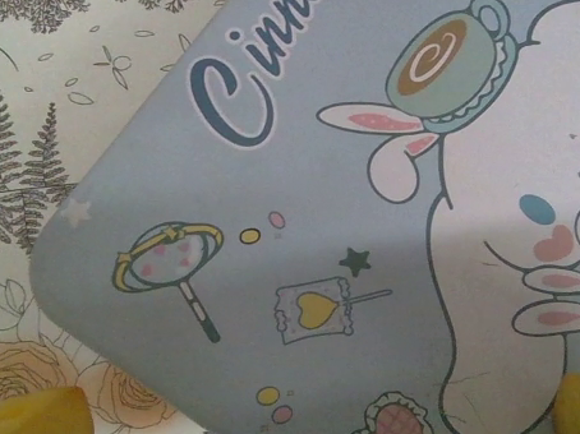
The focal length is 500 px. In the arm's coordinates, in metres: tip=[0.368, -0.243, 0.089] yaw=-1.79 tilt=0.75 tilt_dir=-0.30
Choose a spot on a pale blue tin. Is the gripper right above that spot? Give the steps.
Pale blue tin: pixel (320, 174)
Spot straight below the gripper: (320, 407)
Gap right in the picture ≈ 0.001 m
Gap up in the picture ≈ 0.046 m
Picture right, in the arm's axes = (cos(yaw), sin(yaw)) = (cos(-1.79), sin(-1.79)) = (-0.217, -0.976)
Picture up, in the arm's axes = (-sin(yaw), cos(yaw)) = (0.976, -0.217)
Move = gap right * picture right + gap up * picture up = 0.001 * (-0.217, -0.976) + 0.046 * (0.976, -0.217) = (0.045, -0.011) m
Target = tip + move = (0.368, -0.243) + (0.045, -0.011) = (0.413, -0.254) m
Length of the move = sqrt(0.045^2 + (-0.011)^2) = 0.046 m
Lined up (within 0.02 m)? 0.046 >= 0.02, so no
